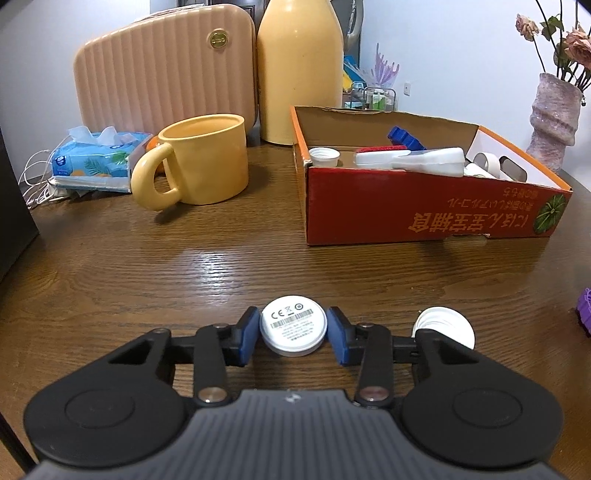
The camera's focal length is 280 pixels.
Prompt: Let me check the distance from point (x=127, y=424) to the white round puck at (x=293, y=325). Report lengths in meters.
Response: 0.116 metres

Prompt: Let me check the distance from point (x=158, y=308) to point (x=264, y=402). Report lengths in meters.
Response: 0.151 metres

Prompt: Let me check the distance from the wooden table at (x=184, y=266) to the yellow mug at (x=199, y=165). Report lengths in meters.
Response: 0.103 metres

